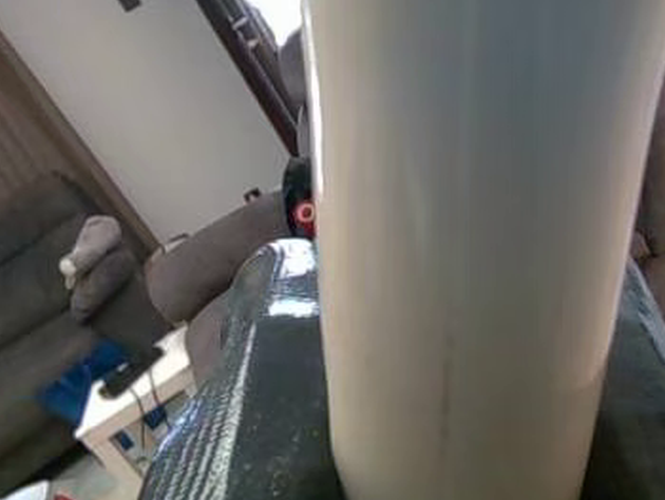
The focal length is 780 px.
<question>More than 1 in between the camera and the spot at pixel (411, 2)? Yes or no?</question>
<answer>Yes.</answer>
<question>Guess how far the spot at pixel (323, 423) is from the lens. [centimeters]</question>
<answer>I'd estimate 6.2 cm.</answer>
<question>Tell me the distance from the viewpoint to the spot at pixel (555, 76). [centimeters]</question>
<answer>I'd estimate 5.4 cm.</answer>
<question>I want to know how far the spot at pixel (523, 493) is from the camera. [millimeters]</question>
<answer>About 57 mm from the camera.</answer>
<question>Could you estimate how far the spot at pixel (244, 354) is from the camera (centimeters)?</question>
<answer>6.7 cm from the camera.</answer>
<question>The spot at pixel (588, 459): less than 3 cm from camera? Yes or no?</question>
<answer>No.</answer>
